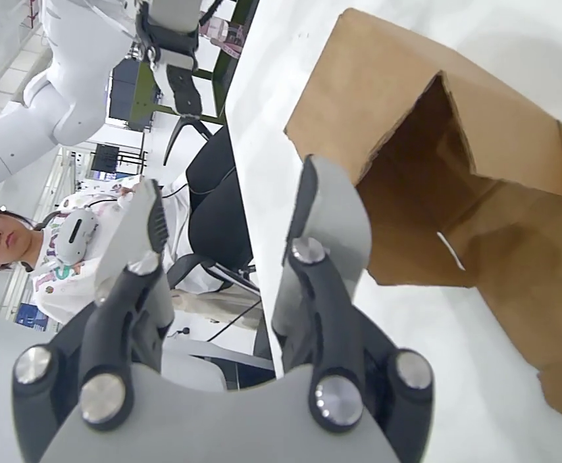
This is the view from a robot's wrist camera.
Does the surface at (x=468, y=98) appear closer to the camera than the surface at (x=421, y=258) in this picture? Answer in JSON. -> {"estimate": true}
What depth would a depth sensor at the camera report for the surface at (x=12, y=60) (cm)? Answer in JSON. -> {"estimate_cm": 429.7}
How far into the scene is the surface at (x=510, y=66), counting from the camera (cm)? Answer in JSON. -> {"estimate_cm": 15.8}
